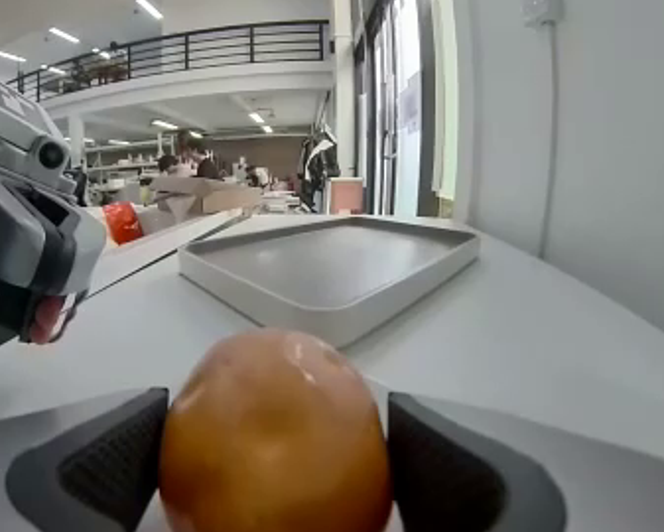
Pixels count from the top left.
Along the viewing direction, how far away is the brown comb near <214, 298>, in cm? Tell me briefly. I can't find the brown comb in this picture.
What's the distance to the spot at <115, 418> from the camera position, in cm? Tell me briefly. The camera depth at the spot at <115, 418> is 6.5 cm.
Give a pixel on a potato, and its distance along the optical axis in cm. <274, 464>, 7.3 cm
